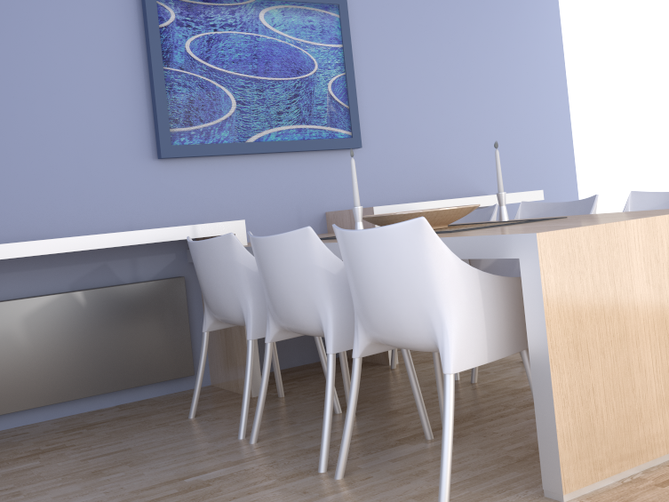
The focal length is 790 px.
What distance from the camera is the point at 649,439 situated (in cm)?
235

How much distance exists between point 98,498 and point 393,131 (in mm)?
2990

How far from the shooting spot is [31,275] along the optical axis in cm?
362

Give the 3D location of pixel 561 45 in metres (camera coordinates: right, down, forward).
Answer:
(1.62, -1.47, 5.69)

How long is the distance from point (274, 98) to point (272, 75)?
12 cm

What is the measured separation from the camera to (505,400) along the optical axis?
3.27 metres

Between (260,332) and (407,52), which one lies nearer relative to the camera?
(260,332)

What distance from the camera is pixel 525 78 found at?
5.48 m

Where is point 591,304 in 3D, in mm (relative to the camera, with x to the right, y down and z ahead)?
(709, 146, 2227)

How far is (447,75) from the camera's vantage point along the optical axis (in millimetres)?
5082

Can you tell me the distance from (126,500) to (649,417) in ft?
5.22

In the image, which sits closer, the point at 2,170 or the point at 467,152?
the point at 2,170

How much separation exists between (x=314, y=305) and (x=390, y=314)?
0.45 m

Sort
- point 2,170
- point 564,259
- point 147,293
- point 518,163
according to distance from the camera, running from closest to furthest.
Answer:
1. point 564,259
2. point 2,170
3. point 147,293
4. point 518,163

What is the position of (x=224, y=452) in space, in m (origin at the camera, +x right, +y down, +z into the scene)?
(-0.40, 0.73, 2.88)

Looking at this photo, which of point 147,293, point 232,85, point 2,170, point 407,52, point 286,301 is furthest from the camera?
point 407,52

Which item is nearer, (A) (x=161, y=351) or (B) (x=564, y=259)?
(B) (x=564, y=259)

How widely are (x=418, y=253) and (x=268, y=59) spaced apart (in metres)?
2.44

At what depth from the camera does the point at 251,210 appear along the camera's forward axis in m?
4.28

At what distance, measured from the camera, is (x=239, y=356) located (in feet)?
12.5

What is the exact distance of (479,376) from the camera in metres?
3.75

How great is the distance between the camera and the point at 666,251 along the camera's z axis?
95.4 inches

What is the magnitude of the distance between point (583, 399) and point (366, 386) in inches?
64.8
